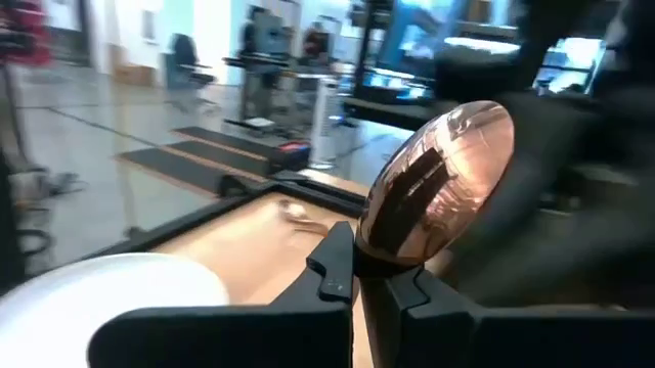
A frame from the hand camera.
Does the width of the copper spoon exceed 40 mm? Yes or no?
no

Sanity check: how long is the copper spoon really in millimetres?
close to 47 mm

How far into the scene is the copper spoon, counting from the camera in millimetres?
73 mm.

